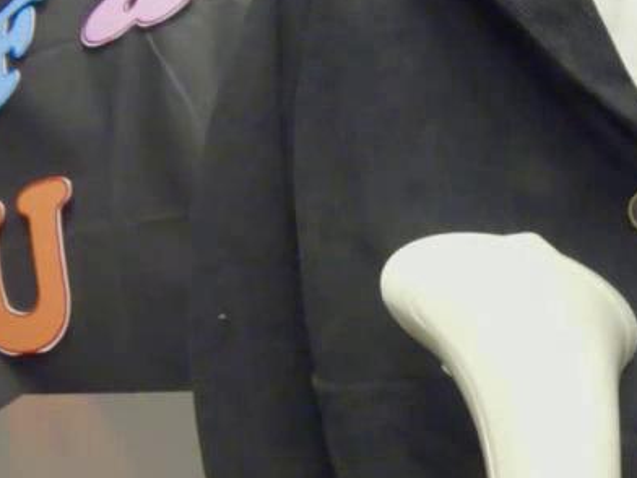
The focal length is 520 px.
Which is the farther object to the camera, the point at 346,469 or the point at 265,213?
the point at 265,213

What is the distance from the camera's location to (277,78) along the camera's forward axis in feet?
0.82

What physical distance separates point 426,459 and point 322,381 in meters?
0.06

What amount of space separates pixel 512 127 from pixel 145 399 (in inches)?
20.90

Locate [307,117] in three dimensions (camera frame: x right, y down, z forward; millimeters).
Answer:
(-9, -61, 232)

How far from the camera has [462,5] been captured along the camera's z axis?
8.76 inches

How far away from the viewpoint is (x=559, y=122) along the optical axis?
20.8 cm

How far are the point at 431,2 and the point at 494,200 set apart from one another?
0.390 feet

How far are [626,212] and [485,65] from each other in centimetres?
10.0

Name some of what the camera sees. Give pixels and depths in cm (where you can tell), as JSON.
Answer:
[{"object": "dark jacket", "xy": [473, 160], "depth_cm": 21.4}, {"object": "garment steamer", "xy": [538, 438]}]

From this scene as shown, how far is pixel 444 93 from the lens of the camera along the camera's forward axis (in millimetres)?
219

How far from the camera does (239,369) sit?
0.772 ft

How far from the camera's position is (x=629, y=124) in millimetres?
192

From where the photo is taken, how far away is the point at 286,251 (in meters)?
0.24

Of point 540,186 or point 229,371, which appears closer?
point 540,186

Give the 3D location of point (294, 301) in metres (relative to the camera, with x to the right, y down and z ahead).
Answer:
(-0.011, 0.031, 0.237)

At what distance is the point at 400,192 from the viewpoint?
0.21 meters

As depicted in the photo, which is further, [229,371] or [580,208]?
[229,371]
